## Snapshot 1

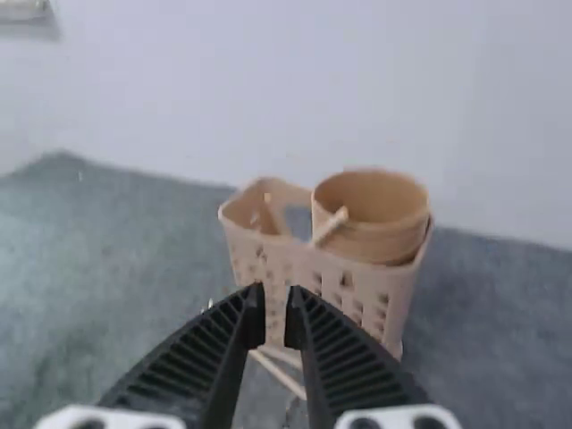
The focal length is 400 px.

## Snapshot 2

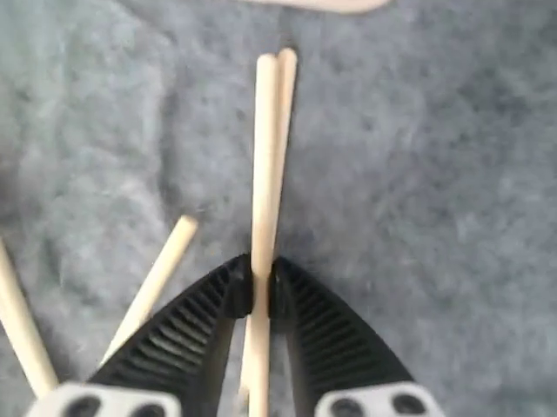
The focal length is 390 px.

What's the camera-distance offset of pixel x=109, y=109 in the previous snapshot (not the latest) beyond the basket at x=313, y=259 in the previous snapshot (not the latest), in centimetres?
33.6 cm
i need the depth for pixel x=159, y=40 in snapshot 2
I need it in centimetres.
11.3 cm
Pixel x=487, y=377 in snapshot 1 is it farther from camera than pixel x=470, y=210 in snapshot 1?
No
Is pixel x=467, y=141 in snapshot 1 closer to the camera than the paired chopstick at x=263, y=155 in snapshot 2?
No
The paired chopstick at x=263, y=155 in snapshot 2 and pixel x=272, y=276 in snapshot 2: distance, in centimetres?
3.6 cm
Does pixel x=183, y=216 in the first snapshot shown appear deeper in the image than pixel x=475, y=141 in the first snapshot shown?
Yes
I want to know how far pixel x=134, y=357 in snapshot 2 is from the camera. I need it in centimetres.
8.6 cm
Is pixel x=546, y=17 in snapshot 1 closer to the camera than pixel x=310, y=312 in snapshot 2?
No
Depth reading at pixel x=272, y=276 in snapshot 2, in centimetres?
11.7 cm
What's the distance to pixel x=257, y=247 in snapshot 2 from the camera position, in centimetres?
11.7 cm
